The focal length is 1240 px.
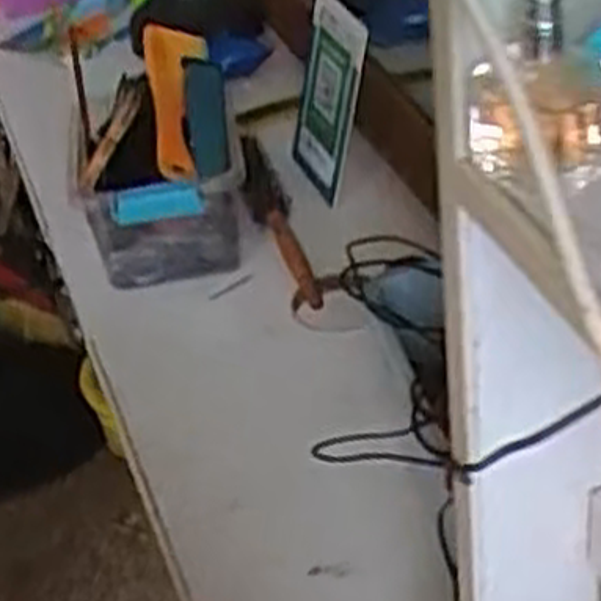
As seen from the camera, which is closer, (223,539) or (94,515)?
(223,539)

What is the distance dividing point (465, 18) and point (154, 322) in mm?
691

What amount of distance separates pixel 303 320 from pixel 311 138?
27.0cm

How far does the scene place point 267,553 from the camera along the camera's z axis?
0.822 m

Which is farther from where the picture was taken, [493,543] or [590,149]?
[493,543]

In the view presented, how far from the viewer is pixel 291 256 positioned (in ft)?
3.544

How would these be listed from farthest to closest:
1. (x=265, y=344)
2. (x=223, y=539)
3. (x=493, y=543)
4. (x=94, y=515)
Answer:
(x=94, y=515) → (x=265, y=344) → (x=223, y=539) → (x=493, y=543)

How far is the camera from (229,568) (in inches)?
32.83

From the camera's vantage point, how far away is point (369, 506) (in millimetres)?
792

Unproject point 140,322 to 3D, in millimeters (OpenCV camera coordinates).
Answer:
(-136, 20, 1071)

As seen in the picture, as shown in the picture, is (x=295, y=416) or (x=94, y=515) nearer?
(x=295, y=416)

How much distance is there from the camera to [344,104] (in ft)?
3.825

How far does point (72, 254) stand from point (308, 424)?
0.379 m

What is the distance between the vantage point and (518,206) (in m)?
0.432

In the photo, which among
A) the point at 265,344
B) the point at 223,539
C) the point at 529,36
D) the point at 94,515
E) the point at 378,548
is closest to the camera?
the point at 529,36

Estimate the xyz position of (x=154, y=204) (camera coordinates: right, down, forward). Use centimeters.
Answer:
(-11.5, -7.5, 100.6)

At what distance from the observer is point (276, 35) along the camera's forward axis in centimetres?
151.4

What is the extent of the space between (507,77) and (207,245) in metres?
0.707

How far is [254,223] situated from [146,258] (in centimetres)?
10.2

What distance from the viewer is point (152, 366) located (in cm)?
102.4

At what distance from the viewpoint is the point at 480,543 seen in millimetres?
599

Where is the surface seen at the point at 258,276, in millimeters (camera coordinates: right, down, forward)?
(-36, -19, 1074)

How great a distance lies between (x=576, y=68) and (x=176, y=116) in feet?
2.359
